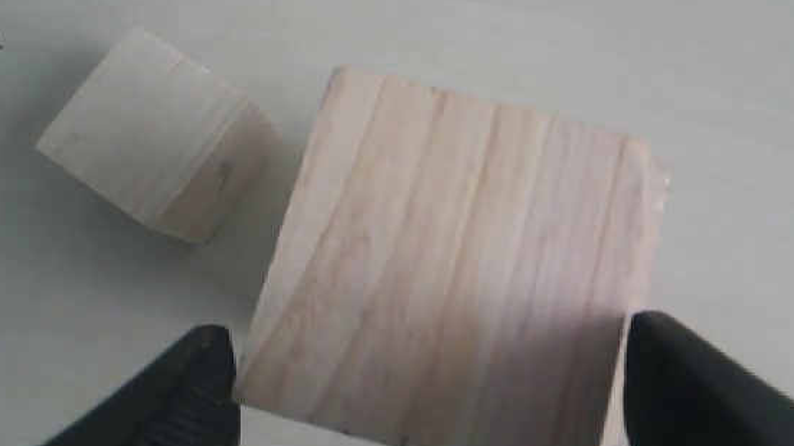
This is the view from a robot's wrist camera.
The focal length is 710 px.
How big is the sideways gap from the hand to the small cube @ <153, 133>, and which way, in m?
left: 0.083 m
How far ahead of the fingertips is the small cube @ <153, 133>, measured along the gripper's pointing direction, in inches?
approx. 4.4 in
